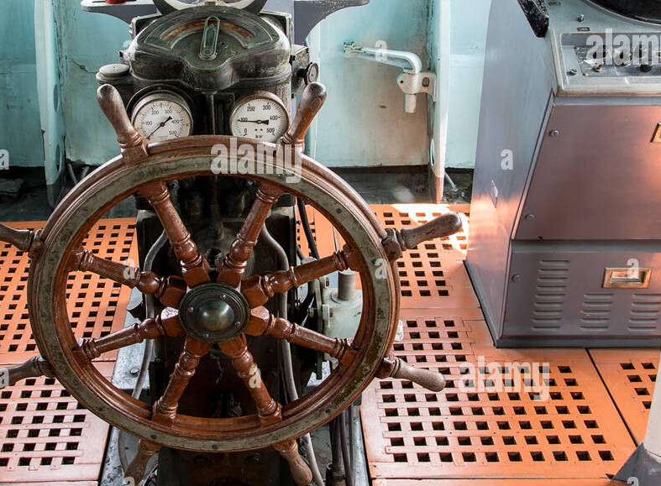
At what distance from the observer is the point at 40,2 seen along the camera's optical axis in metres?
3.20

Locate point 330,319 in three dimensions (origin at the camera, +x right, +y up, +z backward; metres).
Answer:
(0.00, -0.19, -2.08)

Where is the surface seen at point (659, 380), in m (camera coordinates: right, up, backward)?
(0.71, -0.30, -1.85)

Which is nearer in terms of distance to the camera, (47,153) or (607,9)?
(607,9)

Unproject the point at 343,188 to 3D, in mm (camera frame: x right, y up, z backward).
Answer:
(22, 91, -1352)

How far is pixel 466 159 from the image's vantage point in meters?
3.79

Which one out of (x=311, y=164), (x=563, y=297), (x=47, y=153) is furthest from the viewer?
(x=47, y=153)

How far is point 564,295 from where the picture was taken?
2419mm

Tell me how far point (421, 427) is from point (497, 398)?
0.82 feet

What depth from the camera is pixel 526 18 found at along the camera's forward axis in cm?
220

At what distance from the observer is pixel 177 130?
146 cm

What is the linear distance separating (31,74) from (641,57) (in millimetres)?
2585

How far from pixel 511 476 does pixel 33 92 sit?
264 centimetres

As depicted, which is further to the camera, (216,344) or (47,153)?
(47,153)

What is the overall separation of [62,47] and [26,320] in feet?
4.91

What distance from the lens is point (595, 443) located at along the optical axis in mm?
2153

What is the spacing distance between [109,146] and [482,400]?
215cm

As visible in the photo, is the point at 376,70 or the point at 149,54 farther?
the point at 376,70

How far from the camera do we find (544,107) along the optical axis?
2.06 metres

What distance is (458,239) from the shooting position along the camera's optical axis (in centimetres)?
302

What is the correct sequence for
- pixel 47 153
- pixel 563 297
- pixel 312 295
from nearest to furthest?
1. pixel 312 295
2. pixel 563 297
3. pixel 47 153

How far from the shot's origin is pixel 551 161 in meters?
2.13

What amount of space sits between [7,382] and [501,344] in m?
1.53
